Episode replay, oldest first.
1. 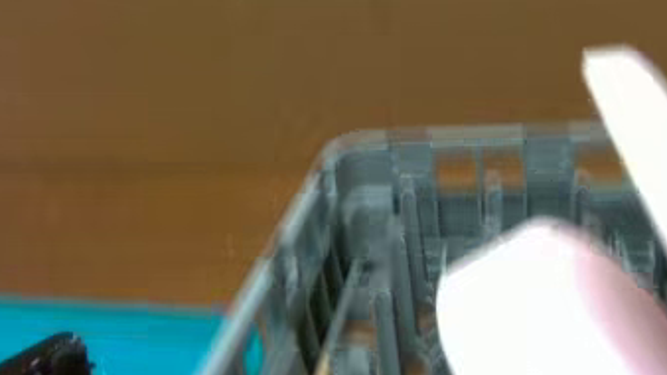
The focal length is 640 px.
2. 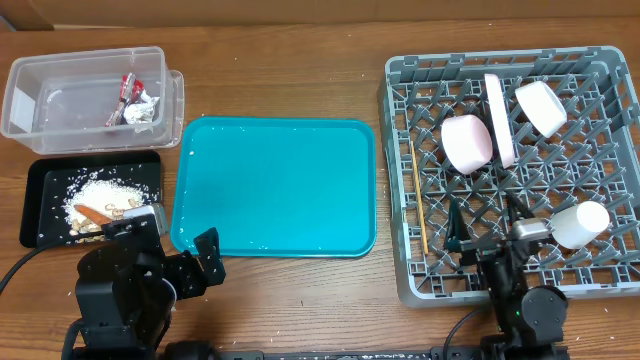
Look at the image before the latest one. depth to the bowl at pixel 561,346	22.6 centimeters
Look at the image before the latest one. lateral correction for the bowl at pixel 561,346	5.8 centimeters to the right
